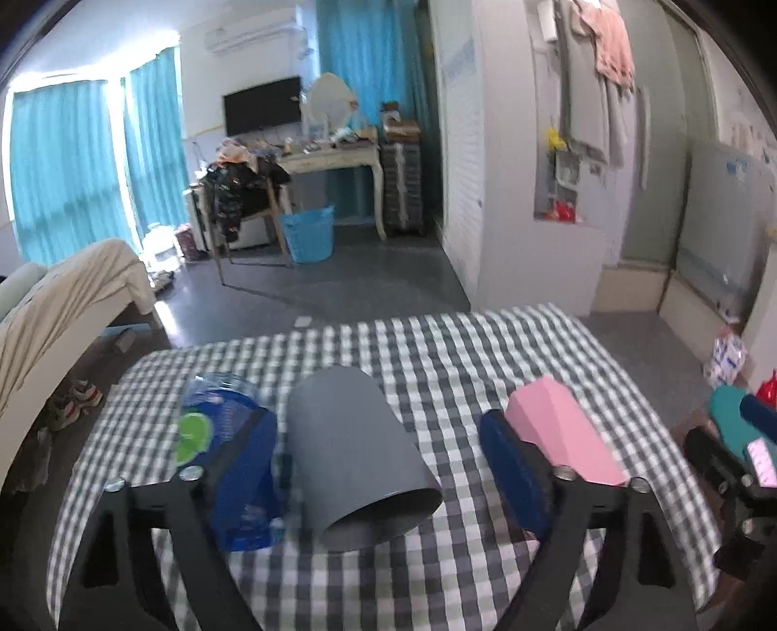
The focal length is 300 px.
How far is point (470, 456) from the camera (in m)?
0.193
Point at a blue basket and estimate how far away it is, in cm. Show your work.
Location: (309, 231)
Edges: (286, 241), (332, 232)
Size in the image = sqrt((332 - 286)**2 + (241 - 232)**2) = 47 px
True size ~ 29.6 cm
Depth = focal length * true size / size in the image = 300 * 29.6 / 47 = 188.9 cm
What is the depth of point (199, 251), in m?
2.267
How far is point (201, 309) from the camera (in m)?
1.489
